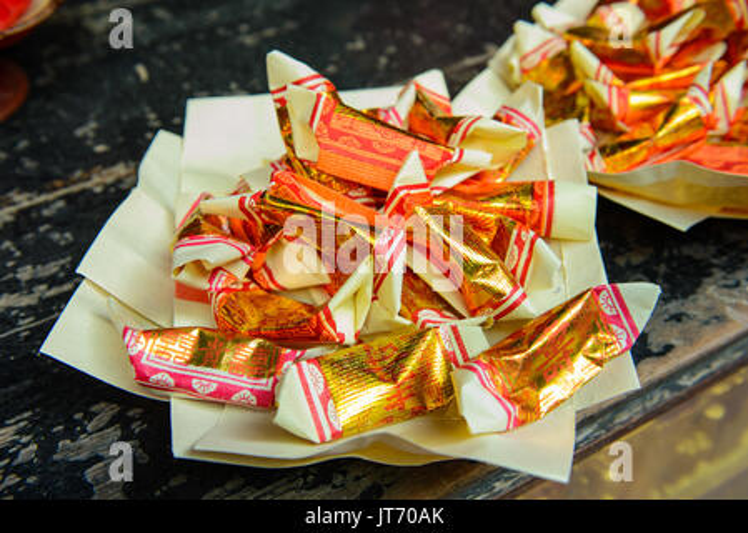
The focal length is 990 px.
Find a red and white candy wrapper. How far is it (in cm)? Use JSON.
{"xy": [388, 144], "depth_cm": 27.2}
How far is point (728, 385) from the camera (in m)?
0.30
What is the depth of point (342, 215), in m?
0.26
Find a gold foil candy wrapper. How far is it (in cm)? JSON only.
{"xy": [374, 382], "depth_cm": 24.4}
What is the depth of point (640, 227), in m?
0.31
